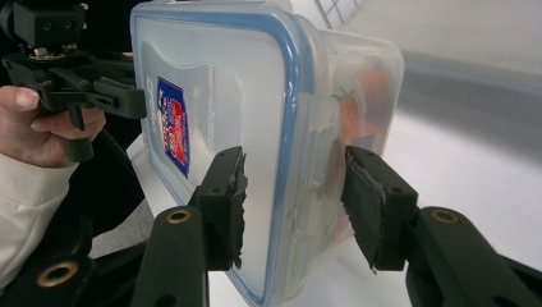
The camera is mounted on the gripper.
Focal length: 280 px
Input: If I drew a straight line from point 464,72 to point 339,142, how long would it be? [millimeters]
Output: 167 millimeters
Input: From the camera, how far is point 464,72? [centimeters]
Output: 19.9 centimeters
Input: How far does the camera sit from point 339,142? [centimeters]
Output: 9.3 centimeters
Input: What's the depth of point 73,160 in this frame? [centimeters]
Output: 28.6 centimeters
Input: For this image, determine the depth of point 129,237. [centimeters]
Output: 144.4 centimeters
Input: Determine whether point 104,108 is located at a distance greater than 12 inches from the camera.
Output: nope
